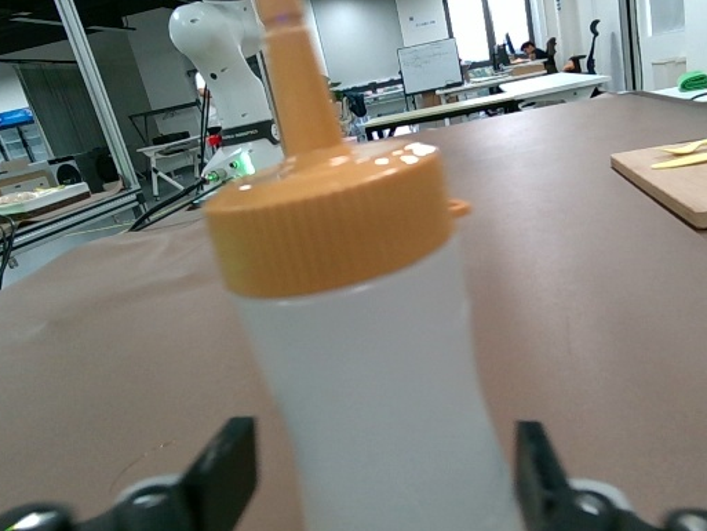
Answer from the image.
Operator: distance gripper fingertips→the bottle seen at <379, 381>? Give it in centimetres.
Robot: Distance is 7.7 centimetres.
